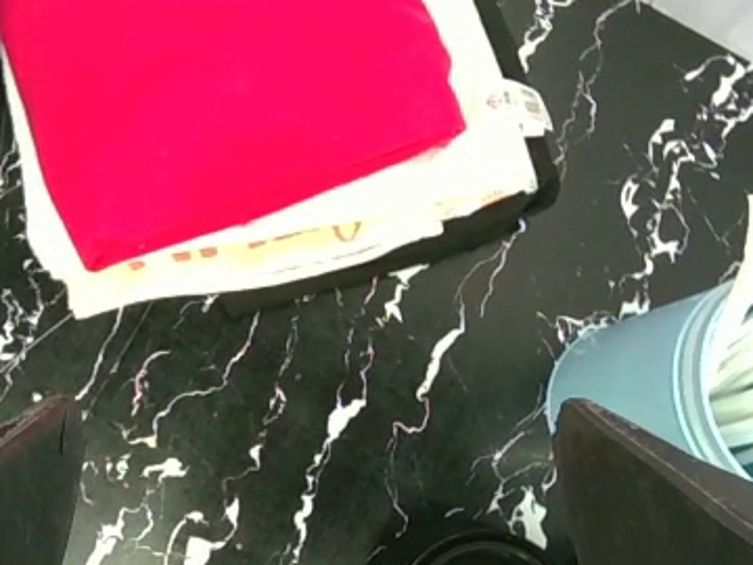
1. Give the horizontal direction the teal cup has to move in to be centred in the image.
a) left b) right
a)
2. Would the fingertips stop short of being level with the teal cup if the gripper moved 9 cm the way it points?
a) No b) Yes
b)
